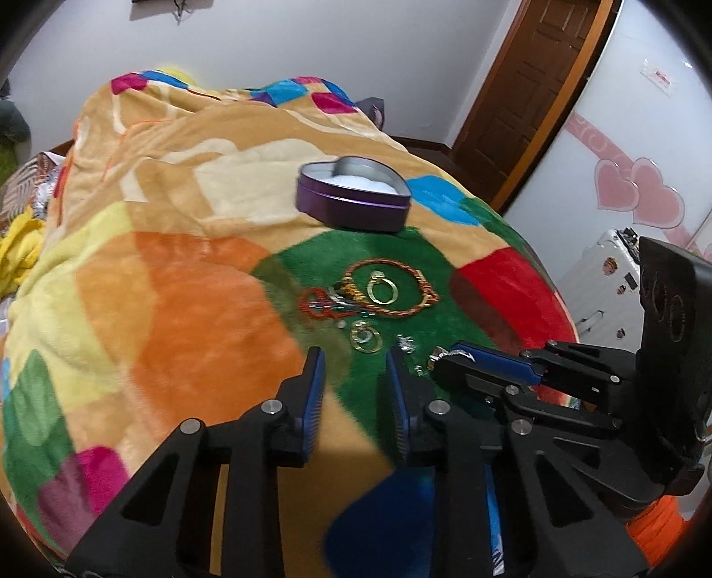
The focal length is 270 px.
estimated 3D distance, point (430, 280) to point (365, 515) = 17 centimeters
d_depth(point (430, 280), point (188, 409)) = 11 centimeters
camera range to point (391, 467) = 11 centimeters
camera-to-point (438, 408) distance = 8 centimeters
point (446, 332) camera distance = 18 centimeters
